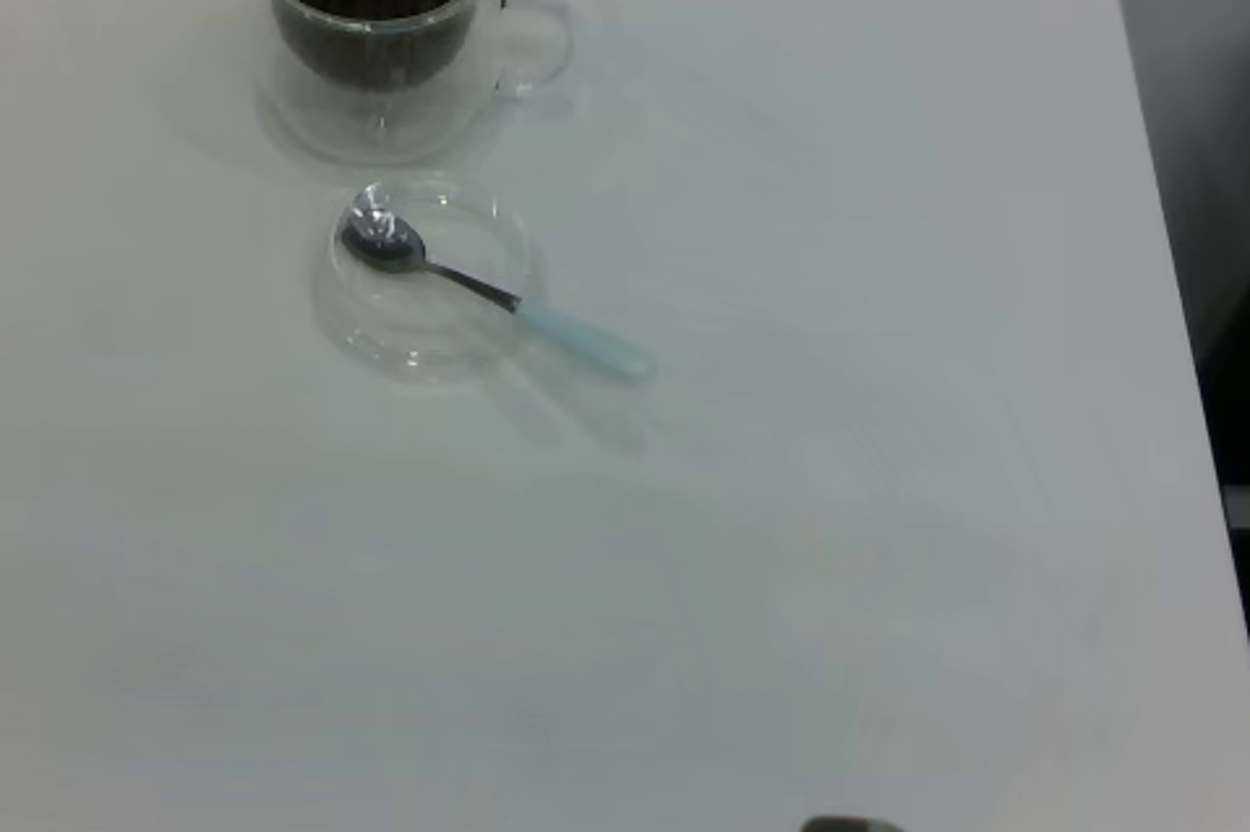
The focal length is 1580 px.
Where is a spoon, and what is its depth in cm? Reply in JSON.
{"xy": [377, 236], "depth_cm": 59.4}
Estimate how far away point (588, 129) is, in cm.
63.5
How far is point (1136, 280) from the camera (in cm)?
61.3
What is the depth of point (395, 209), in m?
0.606
